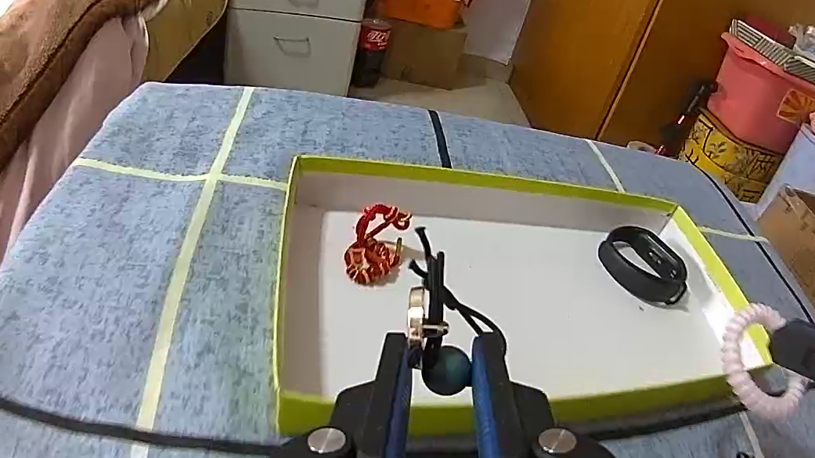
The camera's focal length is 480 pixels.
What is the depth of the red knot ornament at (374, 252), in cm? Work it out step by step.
Actual span ≈ 4.3 cm
Opposite edges: (362, 285), (392, 206)
Apparent span = sqrt((392 - 362)^2 + (285 - 206)^2) = 85 px
Distance from the camera = focal length * actual span / apparent span = 480 * 4.3 / 85 = 24.3 cm
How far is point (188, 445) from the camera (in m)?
0.152
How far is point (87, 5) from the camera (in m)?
0.498
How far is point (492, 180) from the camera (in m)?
0.294
